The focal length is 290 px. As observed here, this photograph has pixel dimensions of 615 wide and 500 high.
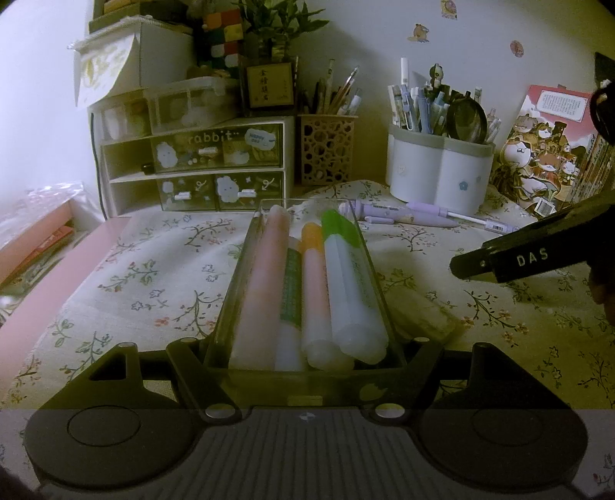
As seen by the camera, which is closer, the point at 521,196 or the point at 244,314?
the point at 244,314

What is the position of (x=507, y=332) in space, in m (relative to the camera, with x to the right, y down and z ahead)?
(0.138, 0.049, 0.157)

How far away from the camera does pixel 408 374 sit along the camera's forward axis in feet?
0.241

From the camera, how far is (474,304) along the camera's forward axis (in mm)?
183

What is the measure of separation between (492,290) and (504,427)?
18.2 centimetres

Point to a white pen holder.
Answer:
[438, 173]

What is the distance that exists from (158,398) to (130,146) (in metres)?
0.344

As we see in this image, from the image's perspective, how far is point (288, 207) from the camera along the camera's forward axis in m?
0.305

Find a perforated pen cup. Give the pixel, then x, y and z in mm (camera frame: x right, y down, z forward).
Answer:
(327, 150), at (28, -145, 362)

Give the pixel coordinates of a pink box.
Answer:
(35, 239)

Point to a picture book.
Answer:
(546,150)

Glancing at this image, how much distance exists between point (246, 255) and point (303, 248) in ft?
0.128

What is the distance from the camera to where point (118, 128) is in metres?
0.243

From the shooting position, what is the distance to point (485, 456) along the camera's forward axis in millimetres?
40

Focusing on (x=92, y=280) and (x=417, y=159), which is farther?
(x=417, y=159)

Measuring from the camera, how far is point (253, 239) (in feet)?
0.522

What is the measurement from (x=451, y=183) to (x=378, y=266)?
0.158 metres

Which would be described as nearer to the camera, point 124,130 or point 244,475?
point 244,475

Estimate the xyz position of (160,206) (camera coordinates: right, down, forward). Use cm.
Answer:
(-18.0, -6.6, 31.8)

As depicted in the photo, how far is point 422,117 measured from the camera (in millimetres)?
270

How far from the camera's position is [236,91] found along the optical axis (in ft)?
1.002

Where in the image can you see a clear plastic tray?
(246,269)
